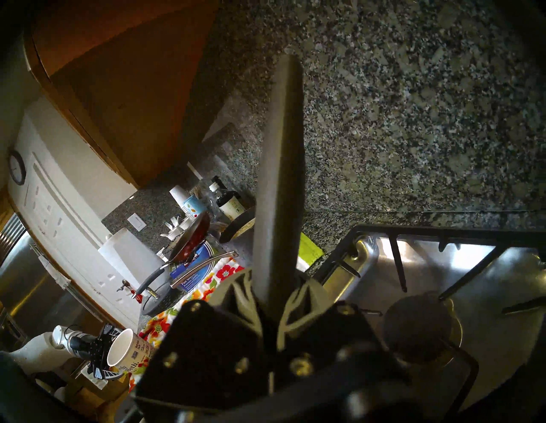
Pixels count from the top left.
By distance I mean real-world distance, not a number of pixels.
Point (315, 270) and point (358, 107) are 10.5 in apart.
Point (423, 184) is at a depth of 10.8 in.
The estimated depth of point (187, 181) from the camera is 53.6 in.
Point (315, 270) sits 14.3 in from the camera.
